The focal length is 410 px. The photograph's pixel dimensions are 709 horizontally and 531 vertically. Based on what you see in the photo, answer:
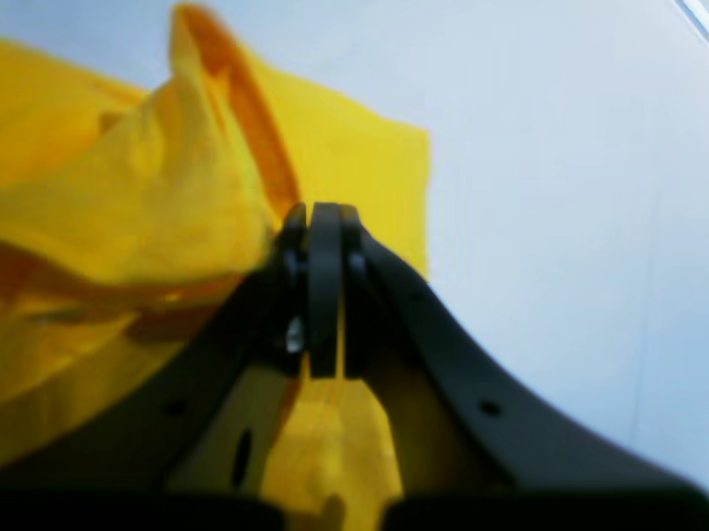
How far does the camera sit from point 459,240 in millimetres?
249

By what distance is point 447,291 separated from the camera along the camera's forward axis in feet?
0.79

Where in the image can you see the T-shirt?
[155, 193]

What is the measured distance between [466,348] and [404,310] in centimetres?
1.4

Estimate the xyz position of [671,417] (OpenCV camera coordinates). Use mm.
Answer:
(265, 128, 351)

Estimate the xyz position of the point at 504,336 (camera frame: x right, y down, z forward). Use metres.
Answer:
(0.094, 0.045, 0.261)

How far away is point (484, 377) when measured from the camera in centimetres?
6.4

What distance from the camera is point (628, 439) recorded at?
318mm

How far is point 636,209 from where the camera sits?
0.35m

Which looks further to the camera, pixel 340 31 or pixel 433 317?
pixel 340 31

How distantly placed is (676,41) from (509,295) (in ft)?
1.20

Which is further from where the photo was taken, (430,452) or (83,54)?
(83,54)

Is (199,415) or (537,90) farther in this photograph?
(537,90)

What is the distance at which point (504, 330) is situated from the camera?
10.30 inches

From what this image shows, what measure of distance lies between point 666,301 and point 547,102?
0.672 ft

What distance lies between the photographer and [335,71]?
215 millimetres

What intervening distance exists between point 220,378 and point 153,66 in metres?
0.16

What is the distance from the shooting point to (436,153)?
0.24 metres
